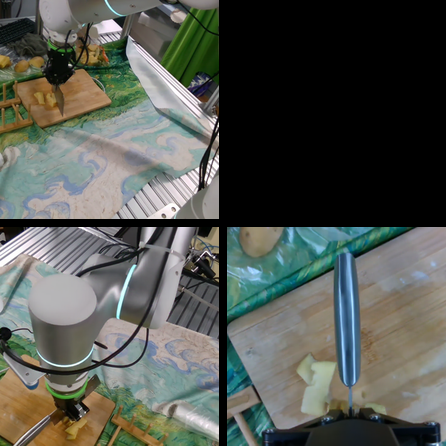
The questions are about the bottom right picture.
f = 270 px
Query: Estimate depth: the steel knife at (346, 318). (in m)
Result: 0.16 m
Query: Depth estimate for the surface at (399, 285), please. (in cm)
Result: 32 cm
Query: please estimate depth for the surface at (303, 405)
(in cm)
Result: 30 cm
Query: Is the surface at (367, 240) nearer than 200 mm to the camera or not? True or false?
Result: false
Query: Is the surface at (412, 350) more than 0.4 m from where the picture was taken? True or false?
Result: false
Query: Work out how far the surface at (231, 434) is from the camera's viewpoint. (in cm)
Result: 32 cm
